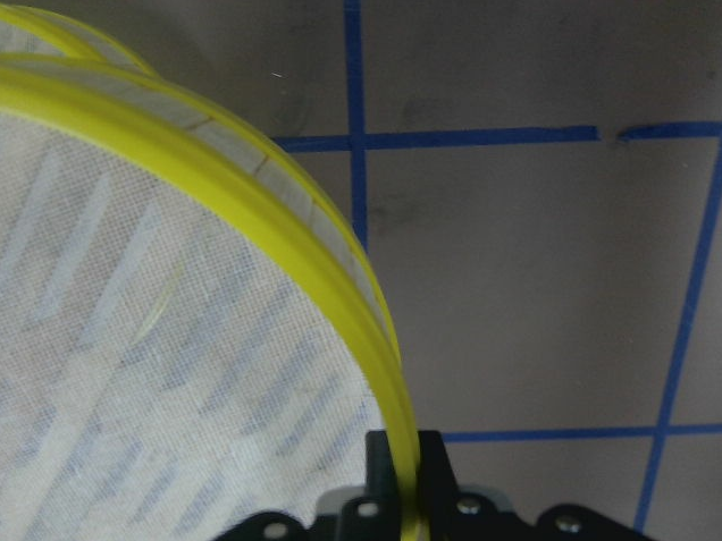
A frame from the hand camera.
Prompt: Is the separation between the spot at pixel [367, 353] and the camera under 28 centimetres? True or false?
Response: true

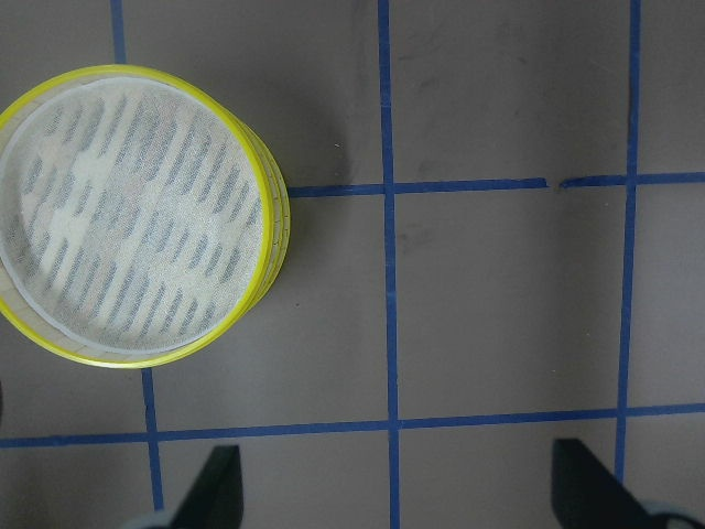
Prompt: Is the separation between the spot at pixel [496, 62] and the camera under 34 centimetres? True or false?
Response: false

